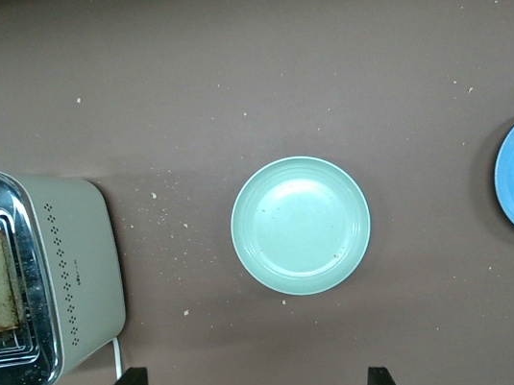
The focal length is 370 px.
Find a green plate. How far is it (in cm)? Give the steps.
Pixel: (300, 223)
Edge pixels: (300, 156), (300, 294)
Span in pixels = 294 − 156 = 138 px
Actual span ≈ 19.7 cm
Depth = focal length × actual span ÷ span in pixels = 370 × 19.7 ÷ 138 = 52.8 cm
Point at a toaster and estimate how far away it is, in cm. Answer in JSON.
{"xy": [54, 223], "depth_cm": 41.7}
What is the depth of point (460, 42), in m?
0.519
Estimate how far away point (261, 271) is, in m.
0.545
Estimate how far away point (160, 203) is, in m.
0.552
